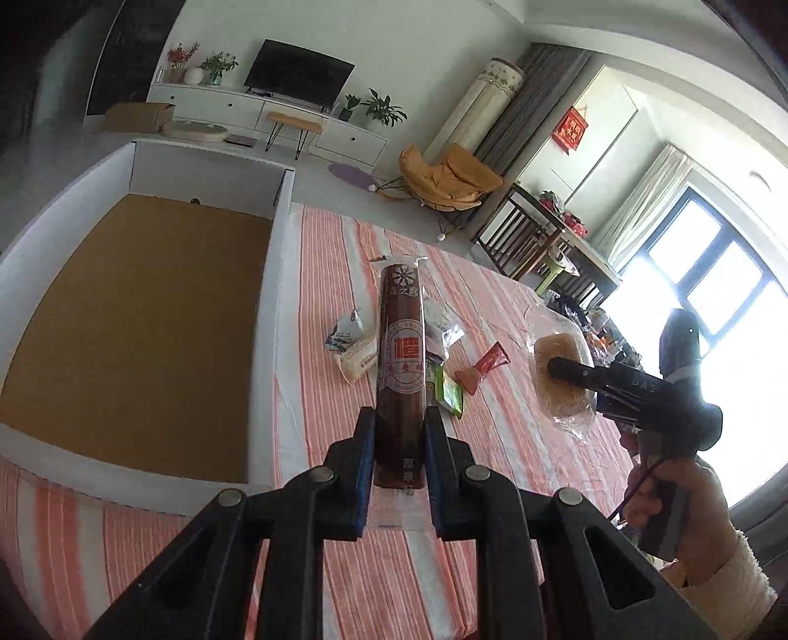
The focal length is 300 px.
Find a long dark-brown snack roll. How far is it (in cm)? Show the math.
Position in the image: (400, 332)
Edges: (377, 376), (424, 376)
Size in pixels = 424 - 377 = 47 px
Physical size: about 1.9 cm
Depth = focal length * physical size / size in pixels = 300 * 1.9 / 47 = 12.1 cm
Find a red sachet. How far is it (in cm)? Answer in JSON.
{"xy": [496, 356], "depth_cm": 47.0}
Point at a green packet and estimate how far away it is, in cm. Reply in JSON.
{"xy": [447, 390], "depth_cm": 37.5}
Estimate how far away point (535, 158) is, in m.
2.029
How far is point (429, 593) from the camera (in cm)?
20.4
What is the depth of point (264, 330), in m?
0.199
